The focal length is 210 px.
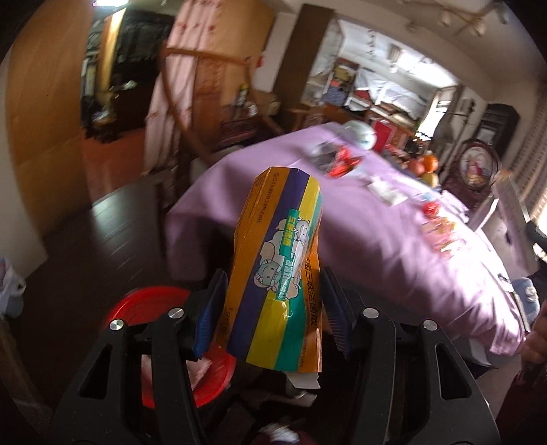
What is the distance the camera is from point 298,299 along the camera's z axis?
0.306 ft

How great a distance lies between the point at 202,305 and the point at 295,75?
276.9 cm

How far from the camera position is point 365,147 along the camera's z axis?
71.1cm

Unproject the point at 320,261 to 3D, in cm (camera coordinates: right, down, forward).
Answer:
(6.2, 5.5, 26.8)

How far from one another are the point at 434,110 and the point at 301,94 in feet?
10.749

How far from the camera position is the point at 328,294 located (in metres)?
0.095

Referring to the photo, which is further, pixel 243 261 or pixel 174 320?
pixel 243 261

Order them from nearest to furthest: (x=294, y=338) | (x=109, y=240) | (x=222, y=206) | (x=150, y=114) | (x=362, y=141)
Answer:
(x=294, y=338) < (x=222, y=206) < (x=362, y=141) < (x=109, y=240) < (x=150, y=114)

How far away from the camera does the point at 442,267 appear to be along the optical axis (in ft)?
0.857

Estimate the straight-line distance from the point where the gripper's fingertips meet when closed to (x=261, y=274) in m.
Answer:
0.039

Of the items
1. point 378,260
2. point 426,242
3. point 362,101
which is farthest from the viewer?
point 362,101

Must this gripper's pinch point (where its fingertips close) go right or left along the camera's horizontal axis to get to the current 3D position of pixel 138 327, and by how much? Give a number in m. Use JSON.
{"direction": "left", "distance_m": 0.056}

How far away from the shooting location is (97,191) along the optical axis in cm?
128.3

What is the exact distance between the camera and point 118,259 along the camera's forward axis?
884mm

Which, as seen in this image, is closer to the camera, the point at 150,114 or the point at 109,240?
the point at 109,240

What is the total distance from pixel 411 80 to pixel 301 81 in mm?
3679

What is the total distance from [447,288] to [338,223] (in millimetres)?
209

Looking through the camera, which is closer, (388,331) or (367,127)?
(388,331)

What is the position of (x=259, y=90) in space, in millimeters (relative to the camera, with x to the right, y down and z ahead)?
(-178, -1584, 2245)

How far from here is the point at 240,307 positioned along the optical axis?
88 millimetres

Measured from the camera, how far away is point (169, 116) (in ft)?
5.021

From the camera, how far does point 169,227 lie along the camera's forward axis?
0.314m

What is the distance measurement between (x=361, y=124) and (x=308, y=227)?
0.754m

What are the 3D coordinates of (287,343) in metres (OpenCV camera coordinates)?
(0.006, 0.055, 0.082)

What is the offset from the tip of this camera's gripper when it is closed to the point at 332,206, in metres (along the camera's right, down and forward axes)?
(0.079, -0.051, 0.145)

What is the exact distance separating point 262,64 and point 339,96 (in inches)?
128.76

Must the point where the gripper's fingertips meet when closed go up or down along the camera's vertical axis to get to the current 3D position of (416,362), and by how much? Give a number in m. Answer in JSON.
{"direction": "down", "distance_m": 0.017}
